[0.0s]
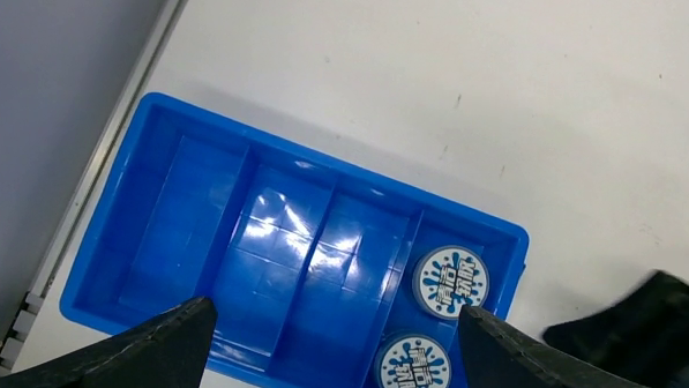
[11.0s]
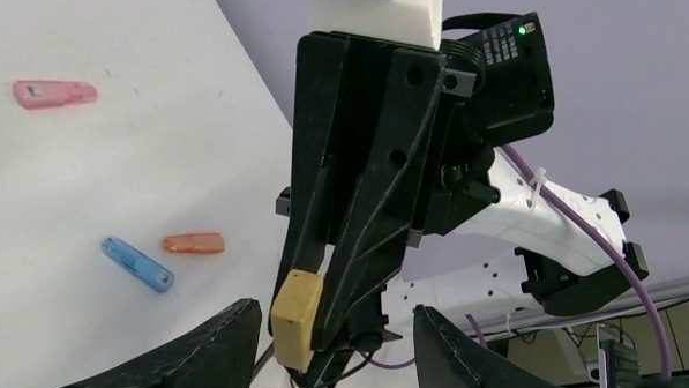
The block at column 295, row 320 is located 1.7 centimeters from the end effector's fingertips.
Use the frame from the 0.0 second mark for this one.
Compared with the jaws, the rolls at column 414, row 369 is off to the right.
